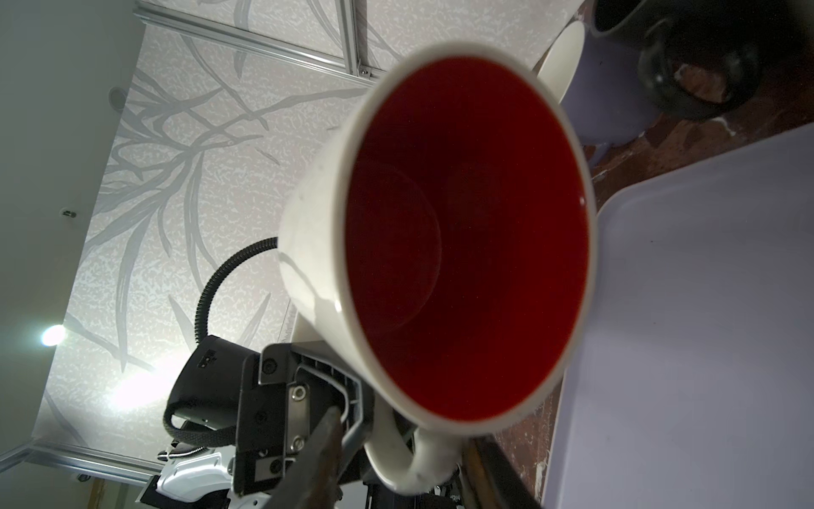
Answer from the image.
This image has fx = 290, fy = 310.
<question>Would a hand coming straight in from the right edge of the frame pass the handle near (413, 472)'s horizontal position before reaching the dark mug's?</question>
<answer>no</answer>
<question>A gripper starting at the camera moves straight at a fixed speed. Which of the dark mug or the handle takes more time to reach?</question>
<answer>the dark mug</answer>
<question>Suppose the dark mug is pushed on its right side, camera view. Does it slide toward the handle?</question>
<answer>yes</answer>
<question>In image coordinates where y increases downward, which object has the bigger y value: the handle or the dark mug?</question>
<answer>the handle</answer>
